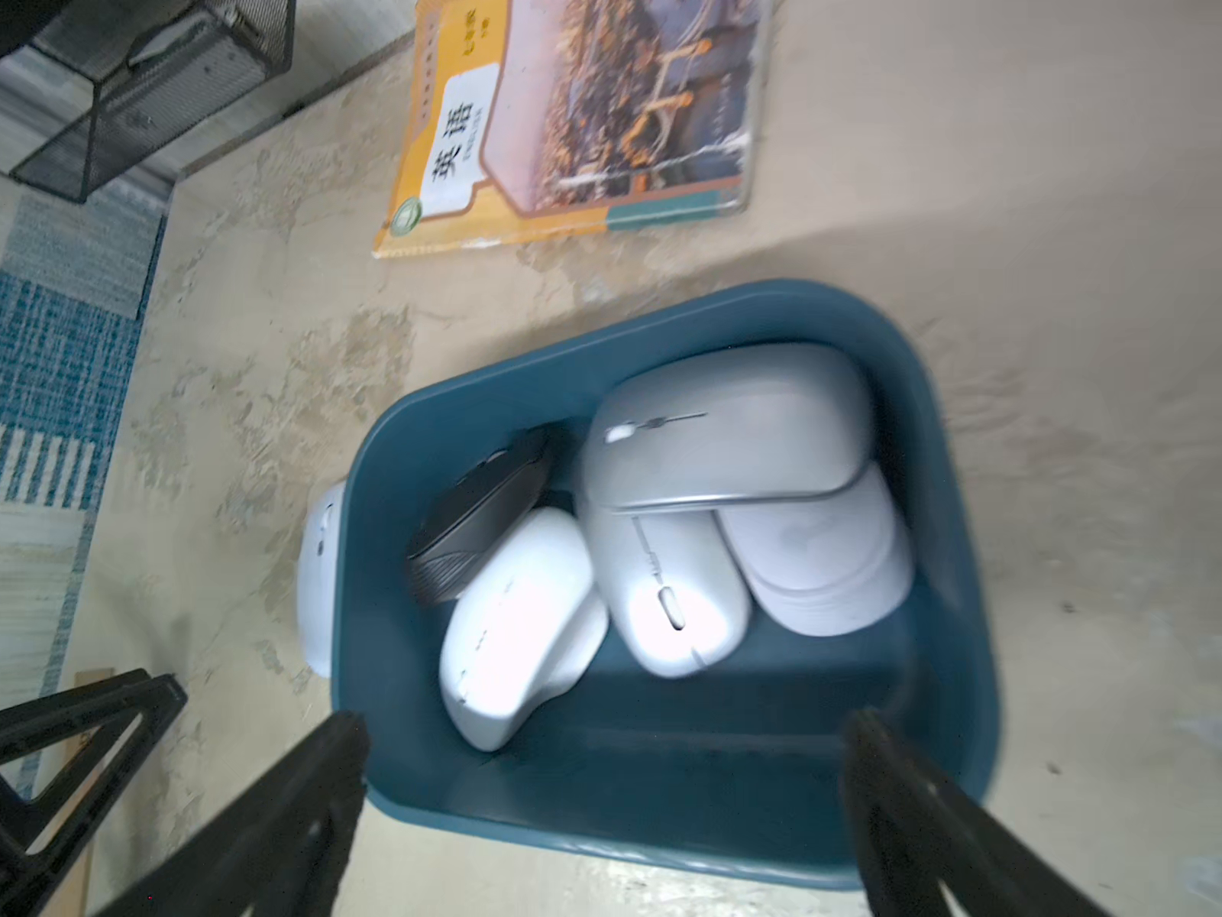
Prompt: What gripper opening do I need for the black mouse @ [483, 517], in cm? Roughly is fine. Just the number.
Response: 3

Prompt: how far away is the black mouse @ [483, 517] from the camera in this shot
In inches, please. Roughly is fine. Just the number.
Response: 9

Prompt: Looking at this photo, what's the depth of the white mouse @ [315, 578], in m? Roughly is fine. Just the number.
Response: 0.31

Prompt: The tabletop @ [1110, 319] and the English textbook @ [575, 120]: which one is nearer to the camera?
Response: tabletop

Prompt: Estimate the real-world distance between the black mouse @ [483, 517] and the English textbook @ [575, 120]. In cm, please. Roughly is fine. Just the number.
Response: 22

